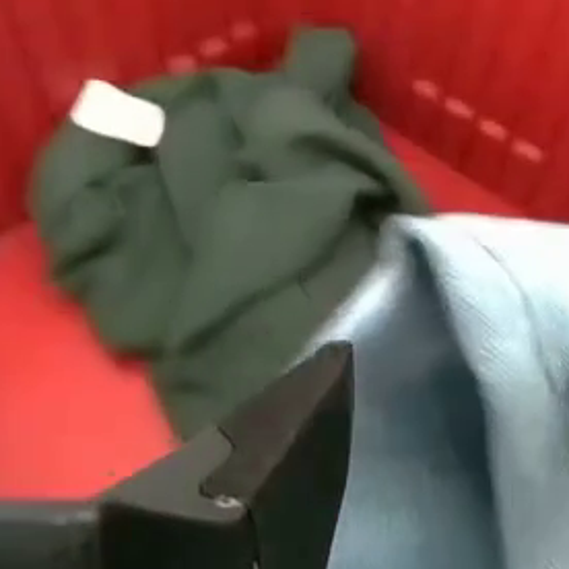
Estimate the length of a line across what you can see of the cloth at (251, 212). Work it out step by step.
True size ≈ 20.9 cm
Edges: (81, 303), (382, 144)
Size in pixels = √((382 - 81)² + (303 - 144)²) = 340 px
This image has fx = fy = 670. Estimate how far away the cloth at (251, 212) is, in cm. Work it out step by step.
Distance from the camera = focal length · true size / size in pixels = 670 · 20.9 / 340 = 41.2 cm
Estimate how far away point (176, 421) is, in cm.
37.6
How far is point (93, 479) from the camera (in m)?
0.36
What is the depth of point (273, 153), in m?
0.41
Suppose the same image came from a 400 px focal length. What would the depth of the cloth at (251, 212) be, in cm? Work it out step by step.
Distance from the camera = focal length · true size / size in pixels = 400 · 20.9 / 340 = 24.6 cm
